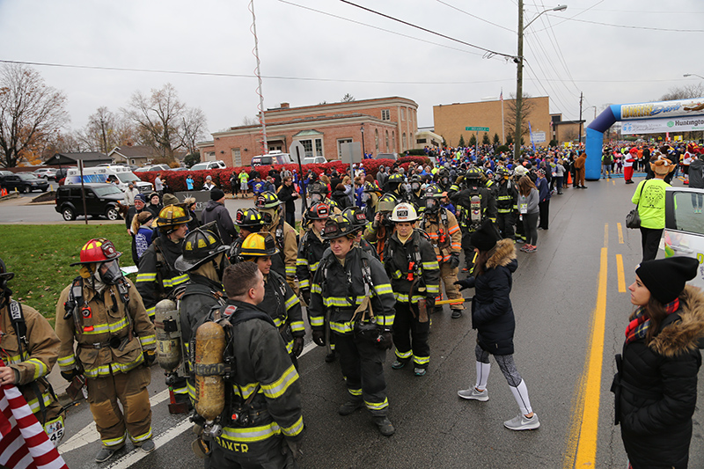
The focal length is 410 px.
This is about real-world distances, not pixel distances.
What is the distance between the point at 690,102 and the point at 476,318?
30555 millimetres

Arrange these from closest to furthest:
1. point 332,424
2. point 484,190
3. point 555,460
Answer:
point 555,460 < point 332,424 < point 484,190

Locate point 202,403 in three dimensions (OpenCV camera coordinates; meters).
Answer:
(-0.90, 1.02, 2.49)

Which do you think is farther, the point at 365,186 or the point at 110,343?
the point at 365,186

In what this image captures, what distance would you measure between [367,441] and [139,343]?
94.6 inches

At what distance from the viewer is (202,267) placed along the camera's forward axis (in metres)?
3.34

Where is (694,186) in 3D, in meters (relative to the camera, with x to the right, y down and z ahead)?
(8.39, -1.18, 10.10)

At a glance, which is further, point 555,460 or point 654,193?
point 654,193

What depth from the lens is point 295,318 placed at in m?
4.04

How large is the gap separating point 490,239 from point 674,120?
30.2 meters

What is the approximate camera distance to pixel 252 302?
2.75 m

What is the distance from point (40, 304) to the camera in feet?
25.9

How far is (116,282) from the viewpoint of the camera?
3.82 m

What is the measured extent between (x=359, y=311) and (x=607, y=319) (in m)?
4.55

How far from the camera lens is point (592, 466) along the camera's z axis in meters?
3.46

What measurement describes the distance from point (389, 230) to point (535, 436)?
3.81 metres

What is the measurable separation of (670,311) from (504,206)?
835cm

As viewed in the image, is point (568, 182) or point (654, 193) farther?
point (568, 182)

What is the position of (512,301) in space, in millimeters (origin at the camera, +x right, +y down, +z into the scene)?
(2899, 1207, 7449)

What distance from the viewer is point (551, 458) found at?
3.60 m

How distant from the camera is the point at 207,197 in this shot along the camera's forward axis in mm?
14578

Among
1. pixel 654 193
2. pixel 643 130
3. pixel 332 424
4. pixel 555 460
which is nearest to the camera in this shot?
pixel 555 460

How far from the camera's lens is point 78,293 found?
368 cm
